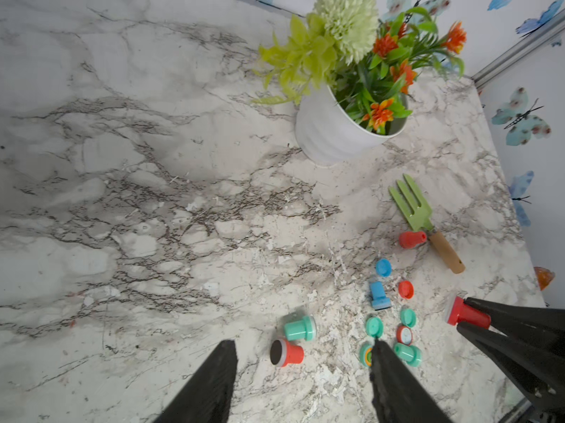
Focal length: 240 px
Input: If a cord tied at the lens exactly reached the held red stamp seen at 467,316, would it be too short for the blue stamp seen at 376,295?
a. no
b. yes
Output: b.
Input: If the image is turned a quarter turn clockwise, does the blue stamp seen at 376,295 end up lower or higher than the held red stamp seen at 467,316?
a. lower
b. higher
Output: b.
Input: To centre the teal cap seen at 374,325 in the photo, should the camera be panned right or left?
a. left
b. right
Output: b.
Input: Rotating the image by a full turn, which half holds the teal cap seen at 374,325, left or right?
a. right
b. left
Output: a.
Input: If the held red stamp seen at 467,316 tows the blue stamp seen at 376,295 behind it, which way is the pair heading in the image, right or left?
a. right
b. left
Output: a.
